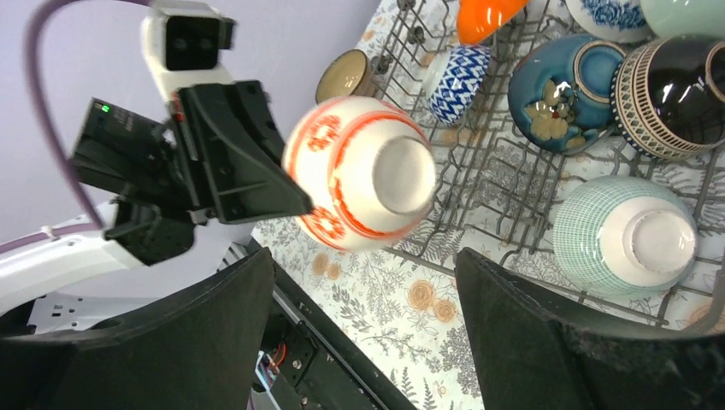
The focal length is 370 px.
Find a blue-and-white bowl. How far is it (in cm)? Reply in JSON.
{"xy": [459, 64], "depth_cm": 46.3}
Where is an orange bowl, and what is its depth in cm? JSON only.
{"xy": [484, 23], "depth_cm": 48.9}
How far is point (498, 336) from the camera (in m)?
0.100
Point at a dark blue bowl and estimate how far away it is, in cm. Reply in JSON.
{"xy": [560, 84], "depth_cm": 34.4}
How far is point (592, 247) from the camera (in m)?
0.298
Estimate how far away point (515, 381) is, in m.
0.090
